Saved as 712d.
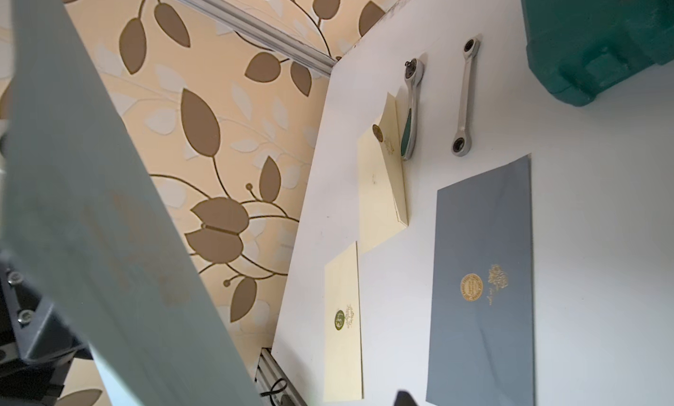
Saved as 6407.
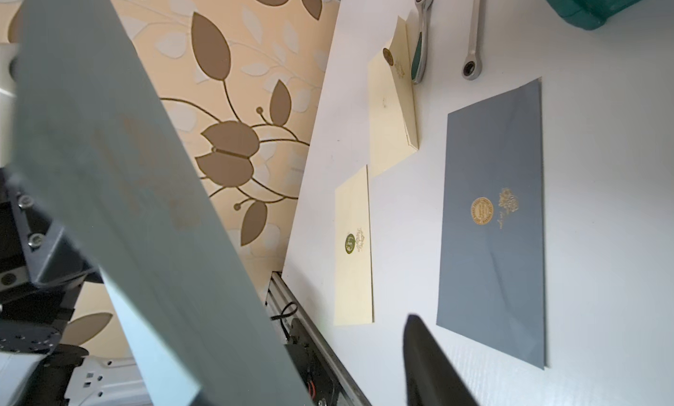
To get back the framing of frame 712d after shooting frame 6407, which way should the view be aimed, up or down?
up
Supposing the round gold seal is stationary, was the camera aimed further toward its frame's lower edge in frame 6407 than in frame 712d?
yes
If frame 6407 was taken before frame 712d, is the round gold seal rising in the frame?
no
